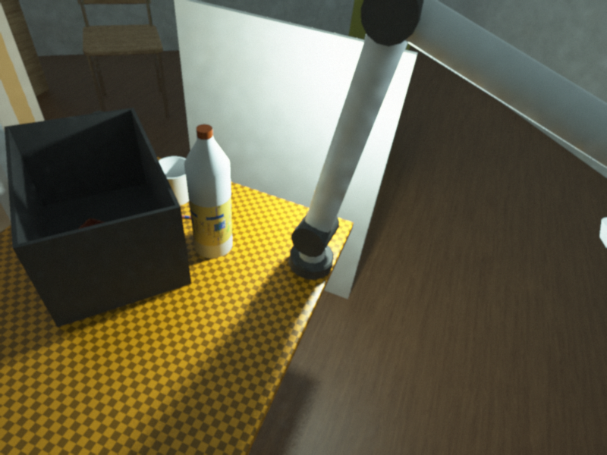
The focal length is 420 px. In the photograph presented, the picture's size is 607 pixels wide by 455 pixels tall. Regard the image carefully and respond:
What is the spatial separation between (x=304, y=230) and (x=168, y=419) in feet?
1.37

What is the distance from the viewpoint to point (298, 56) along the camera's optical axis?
122.4cm

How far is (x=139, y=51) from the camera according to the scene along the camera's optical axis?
2.44 m

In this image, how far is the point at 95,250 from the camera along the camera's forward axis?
716mm

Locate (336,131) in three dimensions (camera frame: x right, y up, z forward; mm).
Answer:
(56, 162, 699)

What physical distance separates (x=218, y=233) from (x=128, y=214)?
0.904 ft

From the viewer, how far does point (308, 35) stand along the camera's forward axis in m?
1.17

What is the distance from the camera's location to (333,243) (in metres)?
1.02

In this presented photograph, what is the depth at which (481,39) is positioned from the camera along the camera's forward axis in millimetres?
516

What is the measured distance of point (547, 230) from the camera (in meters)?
2.31

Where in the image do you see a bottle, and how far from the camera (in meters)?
(209,195), 0.824 meters

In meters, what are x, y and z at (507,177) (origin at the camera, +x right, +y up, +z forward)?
(1.313, 0.324, 2.666)

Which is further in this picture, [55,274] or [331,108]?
[331,108]

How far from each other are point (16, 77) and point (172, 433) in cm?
110.1

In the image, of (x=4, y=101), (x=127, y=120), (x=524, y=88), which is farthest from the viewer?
(x=4, y=101)

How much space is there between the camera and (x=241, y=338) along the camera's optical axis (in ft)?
2.66

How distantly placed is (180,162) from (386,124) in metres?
0.62

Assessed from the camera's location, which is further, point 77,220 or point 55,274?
point 77,220
